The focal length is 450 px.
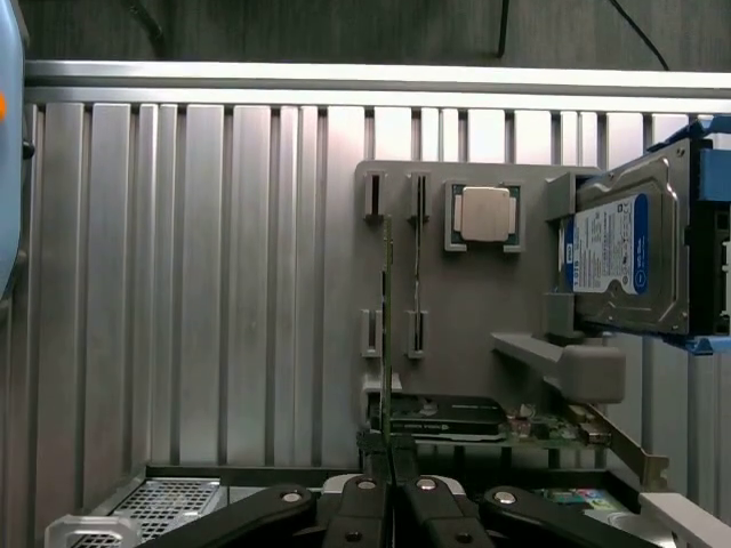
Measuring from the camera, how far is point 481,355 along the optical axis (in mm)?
370

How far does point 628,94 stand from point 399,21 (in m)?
1.037

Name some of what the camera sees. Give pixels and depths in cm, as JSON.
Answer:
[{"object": "blue label", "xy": [621, 246], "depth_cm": 27.9}, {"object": "square silver processor chip", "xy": [487, 214], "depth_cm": 35.8}]

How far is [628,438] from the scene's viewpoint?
0.269 metres

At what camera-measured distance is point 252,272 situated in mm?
377

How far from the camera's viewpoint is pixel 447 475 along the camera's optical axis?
36.9cm

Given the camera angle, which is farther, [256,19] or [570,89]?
[256,19]

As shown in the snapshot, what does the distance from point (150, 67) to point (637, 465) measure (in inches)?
18.22

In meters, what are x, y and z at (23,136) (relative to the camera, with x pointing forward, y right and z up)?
(0.351, -0.270, 0.113)

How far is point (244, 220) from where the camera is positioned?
0.377 meters

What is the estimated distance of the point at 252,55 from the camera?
1231mm

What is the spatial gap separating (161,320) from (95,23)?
126.1cm

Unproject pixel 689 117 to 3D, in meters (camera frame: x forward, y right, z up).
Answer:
(0.385, 0.281, 0.141)

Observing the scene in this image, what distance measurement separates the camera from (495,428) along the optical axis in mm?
295

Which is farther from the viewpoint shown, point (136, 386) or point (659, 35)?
point (659, 35)

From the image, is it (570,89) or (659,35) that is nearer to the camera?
(570,89)

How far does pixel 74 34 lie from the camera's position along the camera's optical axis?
48.03 inches

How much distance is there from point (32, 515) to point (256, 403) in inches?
8.09
